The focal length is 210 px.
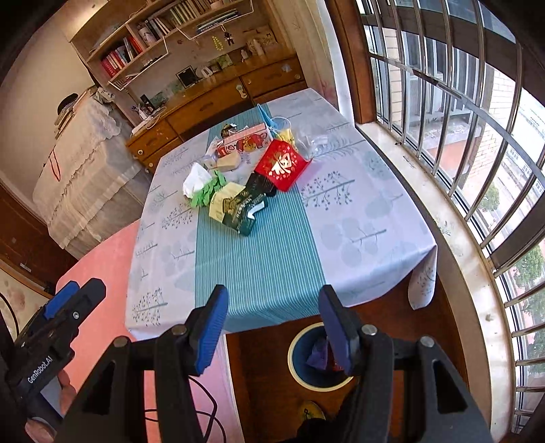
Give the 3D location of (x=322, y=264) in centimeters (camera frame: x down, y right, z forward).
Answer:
(4.4, 7.2, 29.8)

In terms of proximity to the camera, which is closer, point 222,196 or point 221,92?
point 222,196

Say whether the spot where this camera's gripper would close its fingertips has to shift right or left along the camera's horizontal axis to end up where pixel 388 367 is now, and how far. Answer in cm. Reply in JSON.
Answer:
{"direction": "right", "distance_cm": 3.7}

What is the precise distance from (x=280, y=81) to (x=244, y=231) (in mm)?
1006

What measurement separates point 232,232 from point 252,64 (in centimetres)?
106.8

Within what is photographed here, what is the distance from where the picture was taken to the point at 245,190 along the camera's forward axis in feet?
1.246

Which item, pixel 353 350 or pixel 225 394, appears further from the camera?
pixel 225 394

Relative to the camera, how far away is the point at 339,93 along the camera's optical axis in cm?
72.9

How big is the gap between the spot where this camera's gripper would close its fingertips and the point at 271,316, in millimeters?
236

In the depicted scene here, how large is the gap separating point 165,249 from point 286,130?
0.380 metres

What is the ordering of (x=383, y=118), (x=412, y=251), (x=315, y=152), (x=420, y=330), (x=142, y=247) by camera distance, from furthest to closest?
(x=383, y=118), (x=420, y=330), (x=142, y=247), (x=315, y=152), (x=412, y=251)

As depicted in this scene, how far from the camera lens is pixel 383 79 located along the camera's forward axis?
688mm

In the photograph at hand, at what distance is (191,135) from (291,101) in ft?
2.516

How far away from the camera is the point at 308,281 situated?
29.2 centimetres

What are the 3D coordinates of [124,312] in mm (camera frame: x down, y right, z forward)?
(278, -533, 569)

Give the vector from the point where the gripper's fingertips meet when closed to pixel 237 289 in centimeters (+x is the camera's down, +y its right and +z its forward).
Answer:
(5.1, -5.8, 19.5)

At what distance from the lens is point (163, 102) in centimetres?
121.5

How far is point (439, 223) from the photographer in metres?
0.555

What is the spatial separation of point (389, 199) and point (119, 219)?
1.730 meters

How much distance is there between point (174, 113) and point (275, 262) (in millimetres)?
1113

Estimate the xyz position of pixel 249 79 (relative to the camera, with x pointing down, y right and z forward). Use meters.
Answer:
(-0.825, -0.128, 0.881)

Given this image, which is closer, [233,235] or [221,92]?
[233,235]

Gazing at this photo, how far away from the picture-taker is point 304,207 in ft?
1.176

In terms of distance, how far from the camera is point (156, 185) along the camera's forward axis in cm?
60.9

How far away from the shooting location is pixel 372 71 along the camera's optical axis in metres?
0.652

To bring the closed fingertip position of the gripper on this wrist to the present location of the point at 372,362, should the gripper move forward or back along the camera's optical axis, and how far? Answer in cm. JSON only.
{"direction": "back", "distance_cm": 7.5}

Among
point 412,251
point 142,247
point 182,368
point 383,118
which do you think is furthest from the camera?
point 383,118
